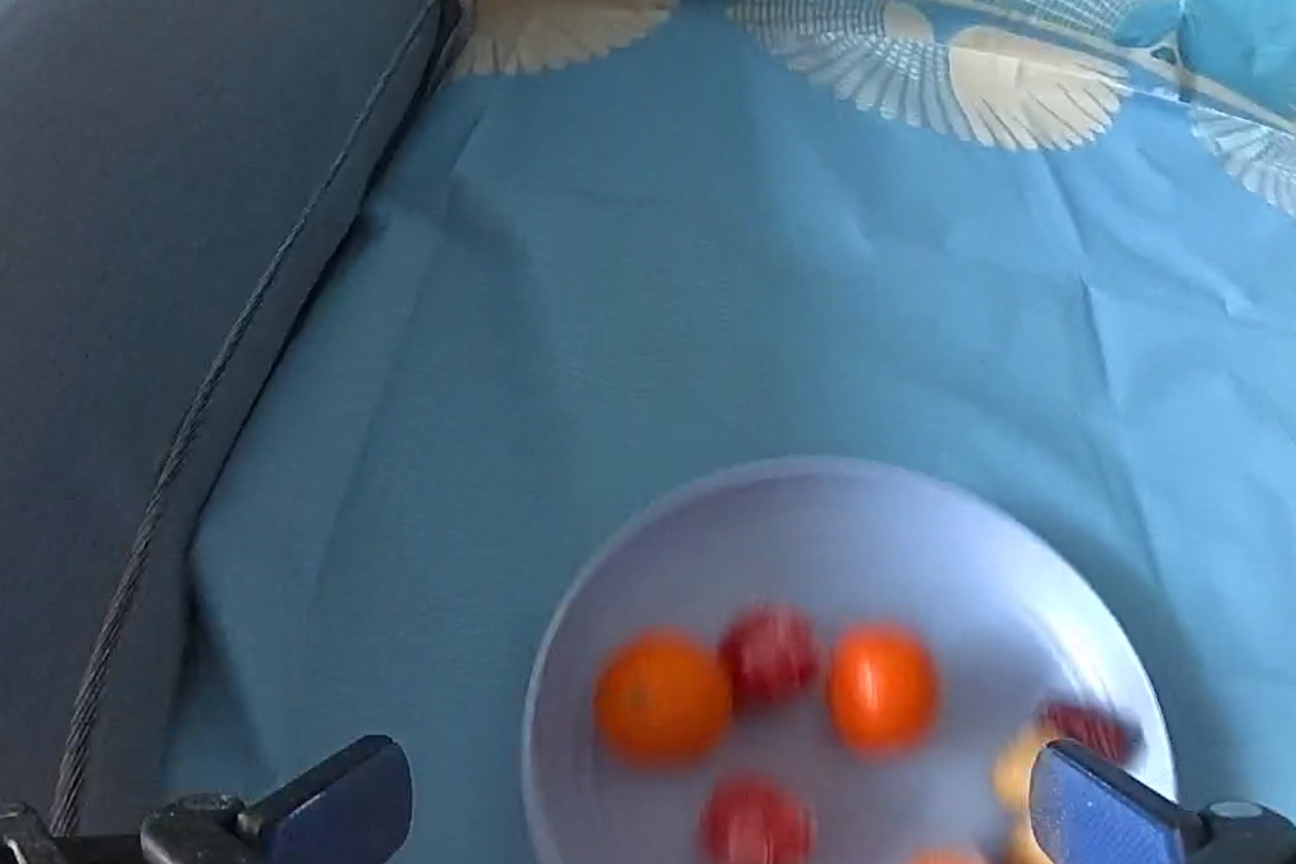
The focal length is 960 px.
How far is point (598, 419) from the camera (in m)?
0.337
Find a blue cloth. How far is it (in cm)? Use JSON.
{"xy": [665, 260], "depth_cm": 39.2}
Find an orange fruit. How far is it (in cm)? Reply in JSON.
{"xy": [665, 693], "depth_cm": 25.1}
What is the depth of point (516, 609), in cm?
28.6
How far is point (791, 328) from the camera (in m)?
0.380
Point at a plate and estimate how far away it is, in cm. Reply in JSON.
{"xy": [843, 543], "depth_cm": 30.7}
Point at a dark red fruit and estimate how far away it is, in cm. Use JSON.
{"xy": [772, 647], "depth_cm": 27.0}
